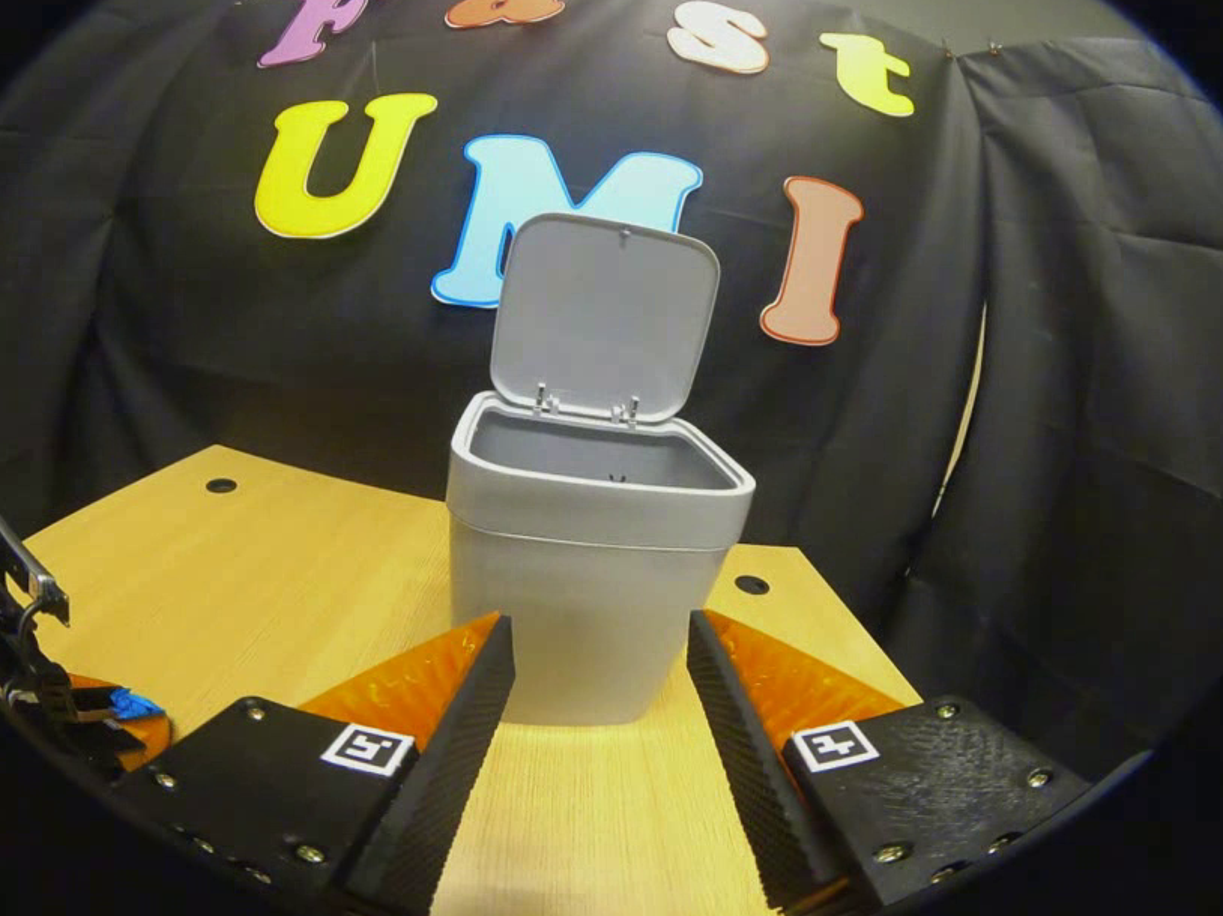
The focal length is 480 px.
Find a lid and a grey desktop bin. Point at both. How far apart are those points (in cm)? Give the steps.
Lid: pixel (604, 313), depth ≈ 40.4 cm
Grey desktop bin: pixel (598, 496), depth ≈ 27.0 cm
Difference across the image ≈ 15.3 cm
Depth difference = 40.4 - 27.0 = 13.4 cm
Straight-line distance = sqrt(difference across the image^2 + depth difference^2) = sqrt(15.3^2 + 13.4^2) = 20.3 cm
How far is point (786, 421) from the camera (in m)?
0.73
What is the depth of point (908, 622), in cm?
70.0
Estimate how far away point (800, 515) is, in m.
0.79
